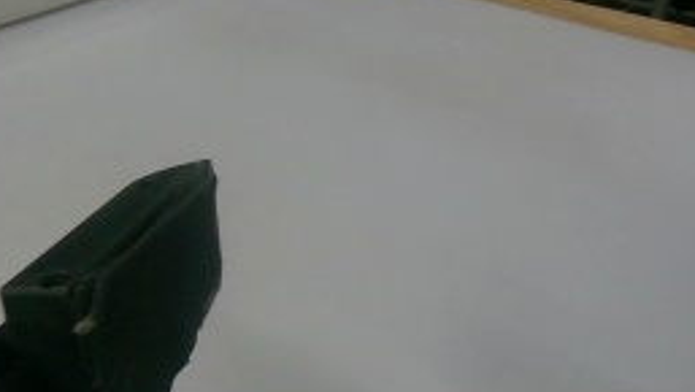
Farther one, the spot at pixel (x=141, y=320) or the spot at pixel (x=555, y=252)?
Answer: the spot at pixel (x=555, y=252)
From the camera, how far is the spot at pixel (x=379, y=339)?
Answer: around 20.6 centimeters
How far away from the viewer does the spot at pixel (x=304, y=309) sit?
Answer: around 21.8 centimeters
